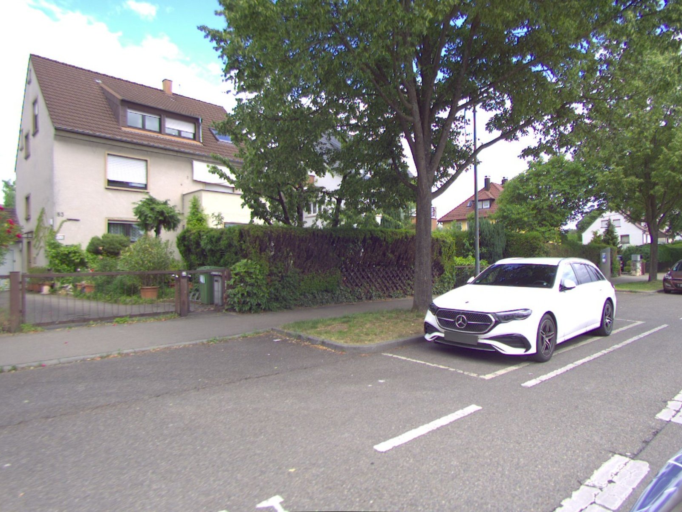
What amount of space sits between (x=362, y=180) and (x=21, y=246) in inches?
831

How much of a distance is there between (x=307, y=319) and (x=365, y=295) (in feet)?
15.2

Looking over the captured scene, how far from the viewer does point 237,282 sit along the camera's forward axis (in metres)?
10.2

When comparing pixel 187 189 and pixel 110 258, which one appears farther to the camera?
pixel 187 189

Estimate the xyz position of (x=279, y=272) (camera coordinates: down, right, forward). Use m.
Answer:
(0.40, -1.60, 11.00)

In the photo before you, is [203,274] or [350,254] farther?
[350,254]

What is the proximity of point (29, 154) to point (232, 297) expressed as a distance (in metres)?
18.6

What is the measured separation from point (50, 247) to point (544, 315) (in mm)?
19076

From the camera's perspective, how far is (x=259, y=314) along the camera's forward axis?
32.8ft

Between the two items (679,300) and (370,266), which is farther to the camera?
(679,300)

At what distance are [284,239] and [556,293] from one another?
676 centimetres

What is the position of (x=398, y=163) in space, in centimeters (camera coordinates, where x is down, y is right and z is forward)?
(-223, 144, 1058)

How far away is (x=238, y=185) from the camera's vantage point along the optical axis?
41.0 feet

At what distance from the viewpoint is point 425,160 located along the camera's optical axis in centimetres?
927

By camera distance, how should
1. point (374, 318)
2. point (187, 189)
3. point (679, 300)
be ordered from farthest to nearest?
point (187, 189) > point (679, 300) > point (374, 318)

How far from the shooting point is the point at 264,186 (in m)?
11.7

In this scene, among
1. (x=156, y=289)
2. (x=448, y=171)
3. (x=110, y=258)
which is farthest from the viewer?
(x=110, y=258)

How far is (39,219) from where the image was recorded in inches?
781

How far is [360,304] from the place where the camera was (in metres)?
12.0

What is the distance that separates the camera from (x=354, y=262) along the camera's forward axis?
12739mm

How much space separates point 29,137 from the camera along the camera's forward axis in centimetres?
2161

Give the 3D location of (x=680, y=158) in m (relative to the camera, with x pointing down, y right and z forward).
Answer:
(-4.23, 15.32, 18.99)

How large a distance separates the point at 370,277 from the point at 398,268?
150cm
